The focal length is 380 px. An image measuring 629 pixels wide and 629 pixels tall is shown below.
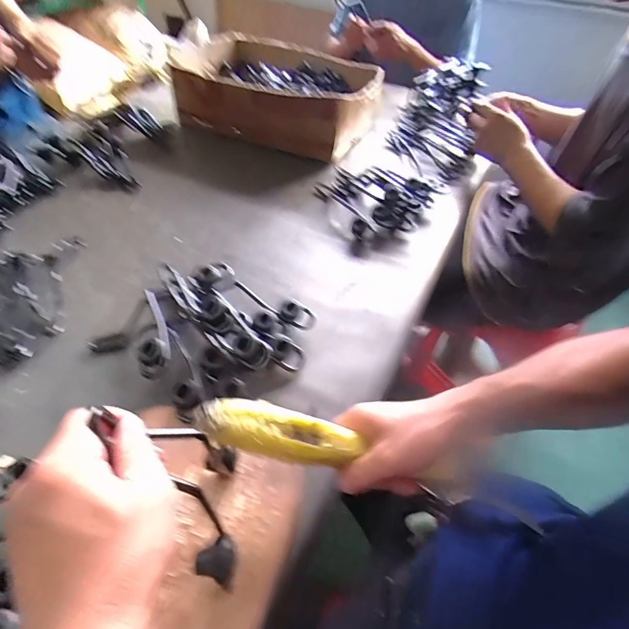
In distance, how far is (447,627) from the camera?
35.9 cm

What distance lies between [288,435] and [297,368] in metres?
0.144

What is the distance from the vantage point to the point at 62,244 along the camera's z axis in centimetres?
60.4

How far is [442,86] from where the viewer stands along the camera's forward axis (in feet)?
3.360

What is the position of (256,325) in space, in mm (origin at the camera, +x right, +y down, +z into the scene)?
(-75, 14, 490)

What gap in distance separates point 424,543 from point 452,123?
0.893 metres

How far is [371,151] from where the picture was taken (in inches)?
35.61

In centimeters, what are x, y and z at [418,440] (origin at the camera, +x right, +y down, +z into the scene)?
(8.6, 10.5, 31.5)

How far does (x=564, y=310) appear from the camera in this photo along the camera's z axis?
31.18 inches

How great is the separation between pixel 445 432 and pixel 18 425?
443mm

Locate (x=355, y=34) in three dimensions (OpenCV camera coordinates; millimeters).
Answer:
(130, -887, 1200)

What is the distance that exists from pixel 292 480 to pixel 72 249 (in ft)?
1.609

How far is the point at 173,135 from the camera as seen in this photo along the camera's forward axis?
0.867m

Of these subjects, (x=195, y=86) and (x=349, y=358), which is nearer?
(x=349, y=358)

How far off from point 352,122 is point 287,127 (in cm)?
15.1

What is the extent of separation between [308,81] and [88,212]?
62.9 centimetres

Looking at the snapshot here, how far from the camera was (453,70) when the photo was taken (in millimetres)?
1045

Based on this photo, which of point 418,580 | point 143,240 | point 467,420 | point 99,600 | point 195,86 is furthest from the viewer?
point 195,86

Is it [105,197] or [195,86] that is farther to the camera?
[195,86]

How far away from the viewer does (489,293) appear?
83.5cm

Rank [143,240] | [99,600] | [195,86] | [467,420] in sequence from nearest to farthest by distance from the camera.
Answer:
[99,600], [467,420], [143,240], [195,86]

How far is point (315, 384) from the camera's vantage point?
46.5 cm

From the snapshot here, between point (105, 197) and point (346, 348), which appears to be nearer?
point (346, 348)
